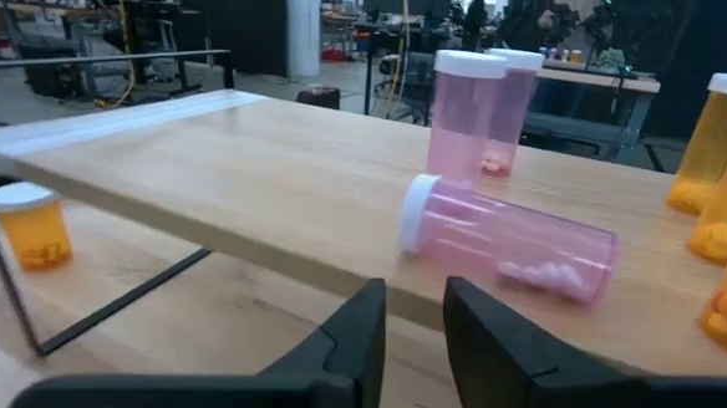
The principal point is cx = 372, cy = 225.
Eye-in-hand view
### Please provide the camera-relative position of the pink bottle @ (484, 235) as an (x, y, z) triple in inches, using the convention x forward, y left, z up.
[5.5, -1.5, -0.1]

